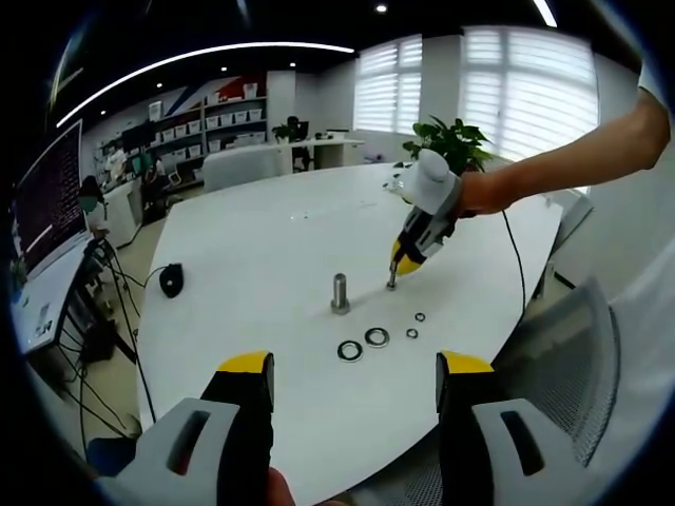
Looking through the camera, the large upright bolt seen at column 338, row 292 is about 332 millimetres away.
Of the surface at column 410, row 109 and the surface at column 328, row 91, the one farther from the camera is the surface at column 328, row 91.
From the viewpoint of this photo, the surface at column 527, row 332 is 311 millimetres away.
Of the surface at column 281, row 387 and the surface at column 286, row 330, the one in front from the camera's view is the surface at column 281, row 387.
